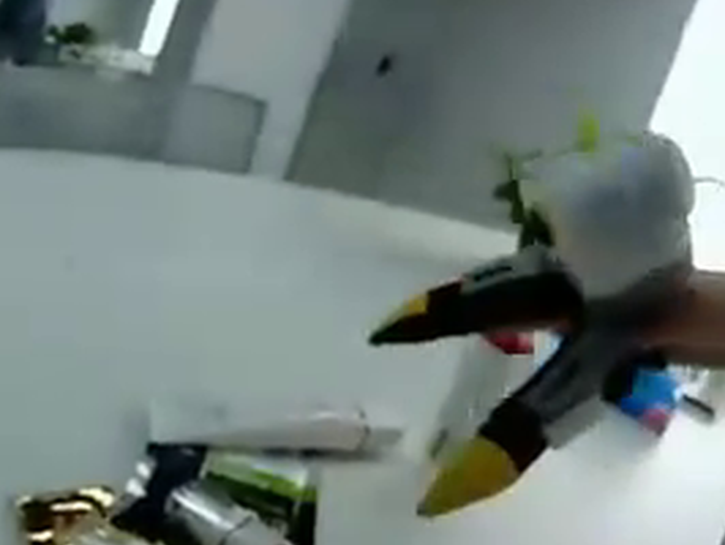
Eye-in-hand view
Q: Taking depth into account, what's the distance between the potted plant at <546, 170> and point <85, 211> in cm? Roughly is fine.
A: 67
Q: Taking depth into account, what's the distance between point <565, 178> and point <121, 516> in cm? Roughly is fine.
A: 29
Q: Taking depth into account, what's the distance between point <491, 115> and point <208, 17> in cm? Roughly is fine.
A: 148
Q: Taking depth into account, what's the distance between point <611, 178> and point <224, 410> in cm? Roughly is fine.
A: 29
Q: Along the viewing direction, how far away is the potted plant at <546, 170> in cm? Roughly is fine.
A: 26
